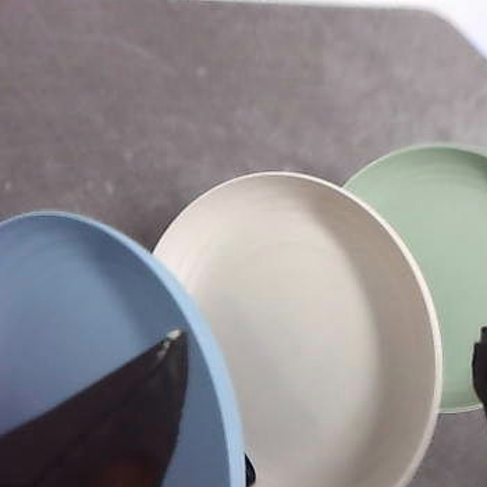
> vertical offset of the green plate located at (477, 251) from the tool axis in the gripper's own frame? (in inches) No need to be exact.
5 inches down
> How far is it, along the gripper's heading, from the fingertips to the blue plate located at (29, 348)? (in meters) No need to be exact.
0.15 meters
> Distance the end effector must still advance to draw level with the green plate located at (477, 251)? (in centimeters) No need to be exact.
35 centimeters
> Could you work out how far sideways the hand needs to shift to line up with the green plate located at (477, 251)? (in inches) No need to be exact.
5 inches right
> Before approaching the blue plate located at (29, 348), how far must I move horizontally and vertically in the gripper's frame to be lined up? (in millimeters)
148 millimeters left; 94 millimeters down
